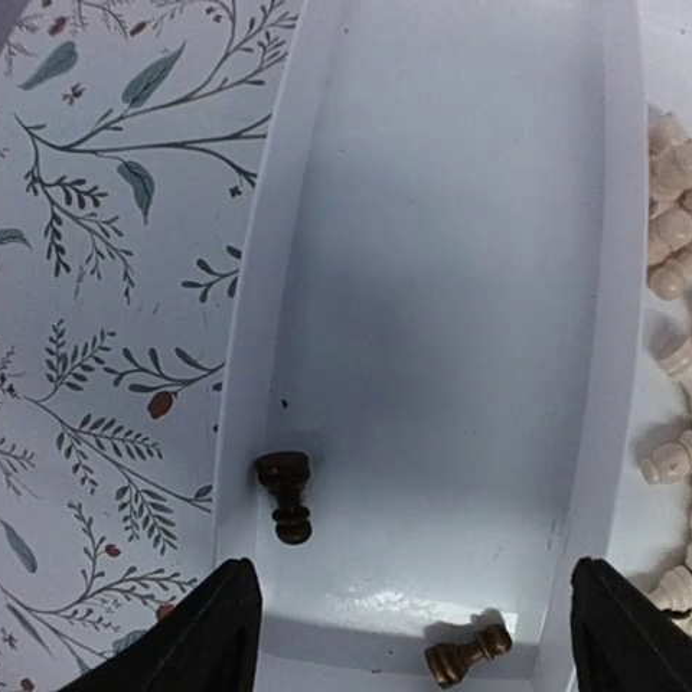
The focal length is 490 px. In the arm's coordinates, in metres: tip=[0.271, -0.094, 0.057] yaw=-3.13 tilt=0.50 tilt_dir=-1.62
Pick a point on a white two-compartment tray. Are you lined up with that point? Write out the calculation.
White two-compartment tray: pixel (444, 309)
Going straight down, the gripper lands at: (410, 518)
Offset right in the image ≈ 0.011 m
Offset up in the image ≈ 0.064 m
Image right, in the arm's axes = (cos(yaw), sin(yaw)) = (cos(-3.13), sin(-3.13)) = (-1.000, -0.012)
Image up, in the arm's axes = (-sin(yaw), cos(yaw)) = (0.012, -1.000)
Move = offset right · image right + offset up · image up = 0.011 · (-1.000, -0.012) + 0.064 · (0.012, -1.000) = (-0.010, -0.064) m
New position = tip + move = (0.271, -0.094) + (-0.010, -0.064) = (0.261, -0.158) m
Distance to move = √((-0.010)² + (-0.064)²) = 0.065 m
Lined up (within 0.02 m)? 0.065 ≥ 0.02, so no
